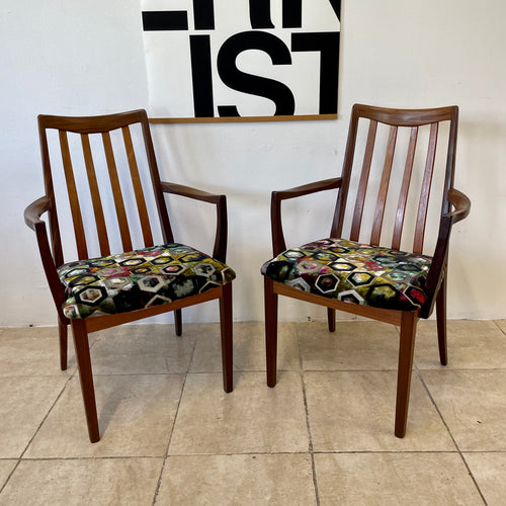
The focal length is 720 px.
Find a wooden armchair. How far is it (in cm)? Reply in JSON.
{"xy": [359, 250], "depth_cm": 215.6}
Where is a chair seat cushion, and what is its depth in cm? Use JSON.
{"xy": [139, 280], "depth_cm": 195.1}
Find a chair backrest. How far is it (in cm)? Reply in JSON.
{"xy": [103, 181], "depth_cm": 247.2}
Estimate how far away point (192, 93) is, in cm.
236.6
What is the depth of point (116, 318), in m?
1.923
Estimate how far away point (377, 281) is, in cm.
191.7
